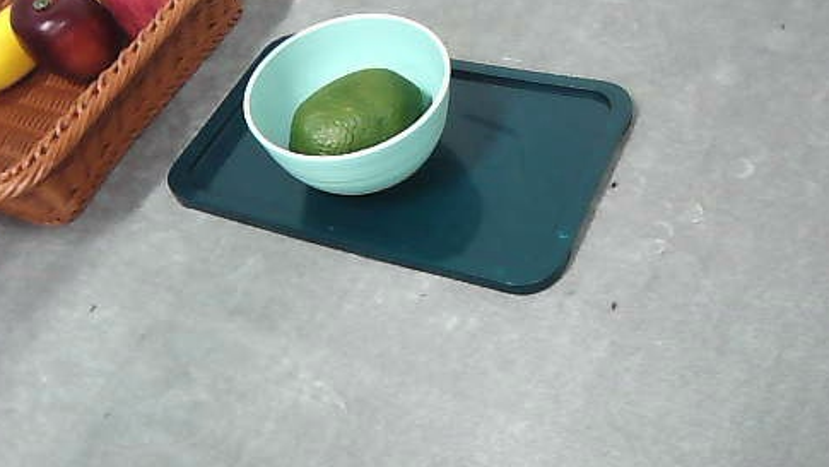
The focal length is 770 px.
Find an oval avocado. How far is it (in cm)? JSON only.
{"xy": [354, 112], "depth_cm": 43.7}
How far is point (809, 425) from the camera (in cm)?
35.2
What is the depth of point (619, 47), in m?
0.51
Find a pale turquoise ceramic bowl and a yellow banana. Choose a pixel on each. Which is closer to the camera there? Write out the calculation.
Pale turquoise ceramic bowl: pixel (346, 170), depth ≈ 41.2 cm
Yellow banana: pixel (2, 41), depth ≈ 52.6 cm
Compare the depths: 41.2 < 52.6
Closer to the camera: pale turquoise ceramic bowl
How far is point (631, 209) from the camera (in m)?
0.43
